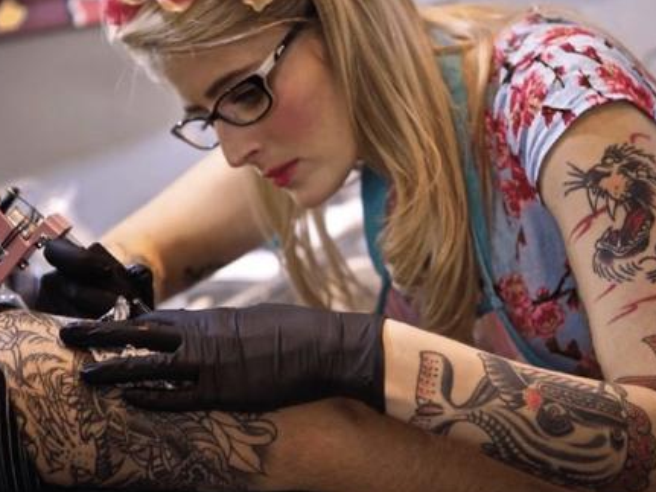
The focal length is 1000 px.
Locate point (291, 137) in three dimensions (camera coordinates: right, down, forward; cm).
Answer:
(-4, -13, 123)

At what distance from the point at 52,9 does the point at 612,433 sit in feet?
6.57

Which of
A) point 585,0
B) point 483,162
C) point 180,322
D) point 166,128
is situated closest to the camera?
point 180,322

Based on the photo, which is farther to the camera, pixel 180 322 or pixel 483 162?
pixel 483 162

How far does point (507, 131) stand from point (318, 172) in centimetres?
25

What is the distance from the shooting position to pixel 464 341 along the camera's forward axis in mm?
1315

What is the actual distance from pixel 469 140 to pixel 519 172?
0.10 metres

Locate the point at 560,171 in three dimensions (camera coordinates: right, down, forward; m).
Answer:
(0.24, -0.08, 1.01)

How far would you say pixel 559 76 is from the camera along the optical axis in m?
1.06

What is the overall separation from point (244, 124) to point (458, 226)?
0.29 meters

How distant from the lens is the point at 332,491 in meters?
0.96

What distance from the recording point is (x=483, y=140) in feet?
3.95

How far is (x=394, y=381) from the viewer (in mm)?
902

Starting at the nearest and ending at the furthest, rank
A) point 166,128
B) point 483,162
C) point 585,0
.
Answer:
point 483,162
point 585,0
point 166,128

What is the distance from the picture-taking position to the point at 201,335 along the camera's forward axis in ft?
2.93

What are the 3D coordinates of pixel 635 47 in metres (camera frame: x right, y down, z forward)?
(0.64, -0.41, 2.04)

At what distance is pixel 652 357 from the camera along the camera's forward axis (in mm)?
952

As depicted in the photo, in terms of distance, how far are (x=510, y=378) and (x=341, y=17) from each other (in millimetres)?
483

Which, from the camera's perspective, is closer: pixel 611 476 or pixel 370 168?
pixel 611 476

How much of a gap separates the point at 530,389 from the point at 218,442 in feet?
0.96

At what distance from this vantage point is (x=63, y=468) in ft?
2.98

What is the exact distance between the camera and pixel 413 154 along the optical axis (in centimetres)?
119
